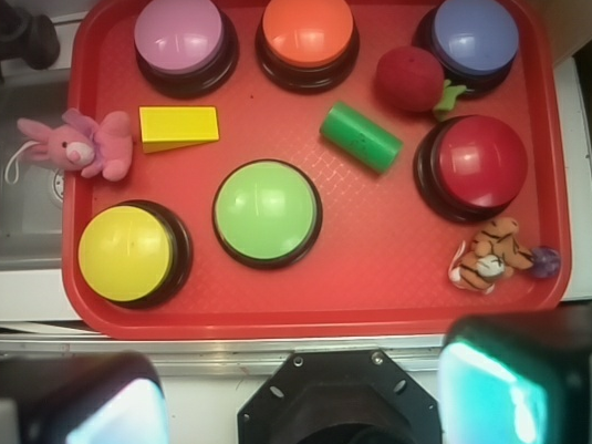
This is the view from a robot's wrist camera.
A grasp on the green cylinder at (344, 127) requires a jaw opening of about 28 mm.
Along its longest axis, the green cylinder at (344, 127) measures 60 mm.
